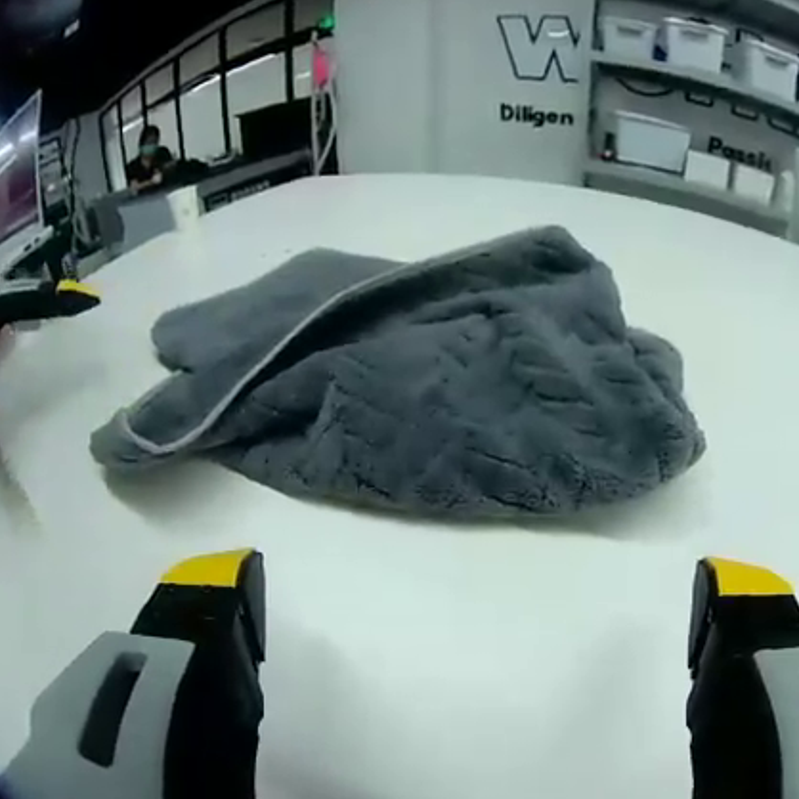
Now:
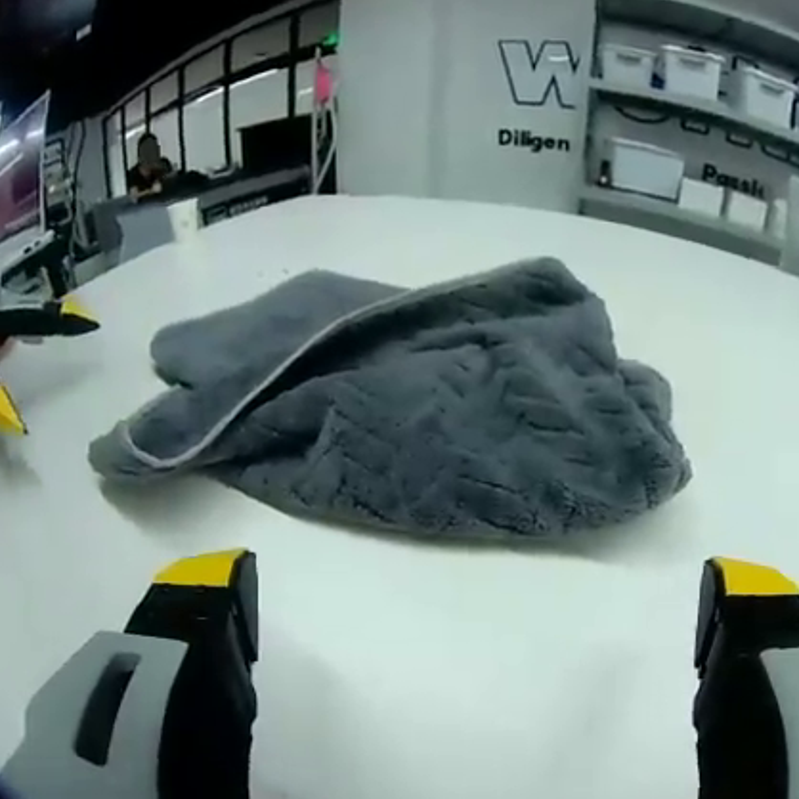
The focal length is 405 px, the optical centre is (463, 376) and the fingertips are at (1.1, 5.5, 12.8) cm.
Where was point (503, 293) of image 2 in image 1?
[508, 261]
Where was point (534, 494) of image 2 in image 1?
[542, 467]
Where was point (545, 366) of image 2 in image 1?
[552, 334]
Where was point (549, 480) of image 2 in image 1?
[558, 452]
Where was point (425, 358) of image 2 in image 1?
[428, 329]
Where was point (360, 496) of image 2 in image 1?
[362, 473]
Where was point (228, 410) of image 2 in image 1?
[227, 390]
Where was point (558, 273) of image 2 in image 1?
[564, 242]
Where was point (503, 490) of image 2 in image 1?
[511, 464]
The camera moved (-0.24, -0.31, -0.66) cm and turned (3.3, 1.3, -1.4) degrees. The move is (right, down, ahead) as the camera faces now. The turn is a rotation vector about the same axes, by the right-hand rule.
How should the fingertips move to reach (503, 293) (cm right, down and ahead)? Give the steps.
Same point in image 1: (508, 261)
Lens distortion: small
With the camera's turn undone = (508, 261) rotated by (-3.3, -1.3, 1.4) degrees = (501, 287)
Disparity in y = 287 − 293 = -6 px, too small to triangulate
Depth ≈ 27.7 cm
Right of the camera = (x − centre x) × depth ÷ focal length = (503 − 463) × 27.7 ÷ 405 = 2.7 cm
Down from the camera = (y − centre y) × depth ÷ focal length = (293 − 376) × 27.7 ÷ 405 = -5.7 cm
Offset = (right, down, depth) − fingertips = (2.7, -5.7, 27.7) − (1.1, 5.5, 12.8) = (1.6, -11.2, 14.9) cm
Would the fingertips close on that exact spot? no
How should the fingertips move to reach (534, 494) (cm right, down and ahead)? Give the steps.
Same point in image 1: (542, 467)
Lens distortion: small
With the camera's turn undone = (542, 467) rotated by (-3.3, -1.3, 1.4) degrees = (531, 493)
Disparity in x = 531 − 534 = -3 px, too small to triangulate
Depth ≈ 16.8 cm
Right of the camera ≈ 3.1 cm
Down from the camera ≈ 5.1 cm
Offset = (right, down, depth) − fingertips = (3.1, 5.1, 16.8) − (1.1, 5.5, 12.8) = (2.0, -0.4, 4.0) cm
Would the fingertips close on that exact spot? no
